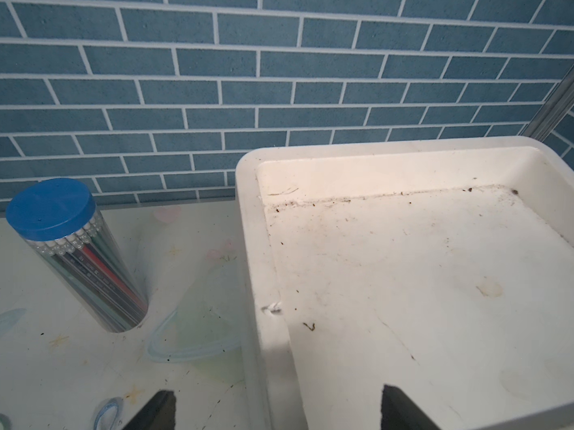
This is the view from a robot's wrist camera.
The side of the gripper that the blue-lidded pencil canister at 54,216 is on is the left.
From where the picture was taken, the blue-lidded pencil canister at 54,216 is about 24.6 cm away.
